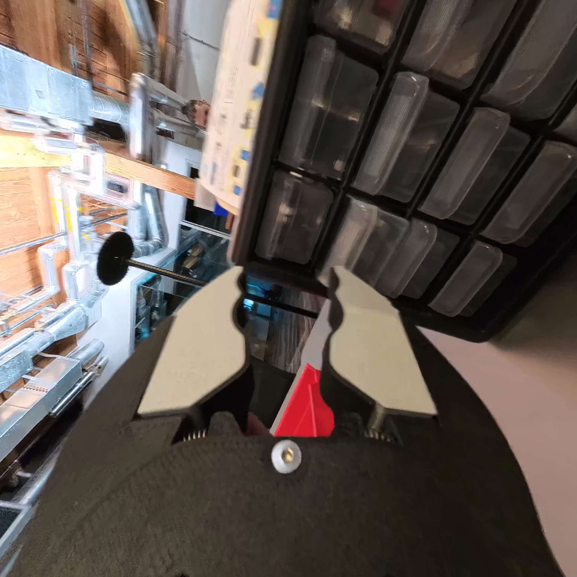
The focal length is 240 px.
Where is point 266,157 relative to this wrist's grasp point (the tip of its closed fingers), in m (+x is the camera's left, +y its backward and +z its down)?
(0.012, 0.011, -0.060)

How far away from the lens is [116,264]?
69.31 inches

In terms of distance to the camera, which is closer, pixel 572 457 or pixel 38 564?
pixel 38 564

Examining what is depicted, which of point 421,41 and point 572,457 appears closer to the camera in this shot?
point 421,41

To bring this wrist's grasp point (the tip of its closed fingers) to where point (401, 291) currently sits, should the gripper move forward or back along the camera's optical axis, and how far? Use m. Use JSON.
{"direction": "forward", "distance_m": 0.028}

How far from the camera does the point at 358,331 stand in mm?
84

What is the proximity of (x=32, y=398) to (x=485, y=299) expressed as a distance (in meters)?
4.02

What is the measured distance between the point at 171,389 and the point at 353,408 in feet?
0.16

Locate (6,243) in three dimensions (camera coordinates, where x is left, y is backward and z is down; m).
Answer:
(2.946, -2.531, -0.467)

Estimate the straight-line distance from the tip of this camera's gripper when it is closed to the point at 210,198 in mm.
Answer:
1644

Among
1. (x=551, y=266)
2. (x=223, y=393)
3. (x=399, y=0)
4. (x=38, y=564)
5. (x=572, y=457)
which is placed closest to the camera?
(x=38, y=564)

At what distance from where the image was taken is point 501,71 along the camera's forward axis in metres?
0.12

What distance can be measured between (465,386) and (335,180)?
0.414ft

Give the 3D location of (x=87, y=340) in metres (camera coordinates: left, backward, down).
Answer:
(2.978, -3.589, 0.777)

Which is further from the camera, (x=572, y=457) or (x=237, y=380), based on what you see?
(x=572, y=457)

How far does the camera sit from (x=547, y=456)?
142mm

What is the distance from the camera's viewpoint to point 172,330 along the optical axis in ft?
0.28

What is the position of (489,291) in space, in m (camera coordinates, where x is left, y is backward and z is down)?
(-0.150, -0.180, 0.002)

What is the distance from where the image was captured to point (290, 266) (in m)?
0.17

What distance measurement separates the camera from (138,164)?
2460mm

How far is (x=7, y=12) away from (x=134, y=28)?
3.165 ft

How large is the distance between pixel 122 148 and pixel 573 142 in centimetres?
396.9

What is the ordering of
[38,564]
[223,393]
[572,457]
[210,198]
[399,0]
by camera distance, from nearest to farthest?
[38,564] < [223,393] < [399,0] < [572,457] < [210,198]

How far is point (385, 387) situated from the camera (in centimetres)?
6.6

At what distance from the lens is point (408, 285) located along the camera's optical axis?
0.18 metres

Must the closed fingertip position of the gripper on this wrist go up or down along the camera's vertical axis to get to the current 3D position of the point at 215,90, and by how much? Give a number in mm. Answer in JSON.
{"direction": "up", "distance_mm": 349}

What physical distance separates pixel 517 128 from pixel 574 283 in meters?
0.10
